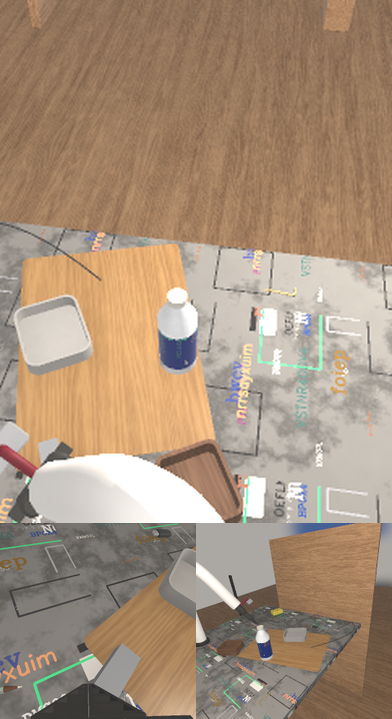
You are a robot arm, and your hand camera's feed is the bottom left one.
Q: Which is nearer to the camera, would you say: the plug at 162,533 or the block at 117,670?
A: The block.
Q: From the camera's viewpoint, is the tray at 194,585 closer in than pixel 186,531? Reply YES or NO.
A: YES.
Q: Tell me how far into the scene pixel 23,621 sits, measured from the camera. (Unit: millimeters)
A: Approx. 190 mm.
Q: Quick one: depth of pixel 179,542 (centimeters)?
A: Approx. 35.8 cm.
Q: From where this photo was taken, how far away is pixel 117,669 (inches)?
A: Approx. 6.6 in.
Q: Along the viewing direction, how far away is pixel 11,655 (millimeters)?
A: Approx. 170 mm.
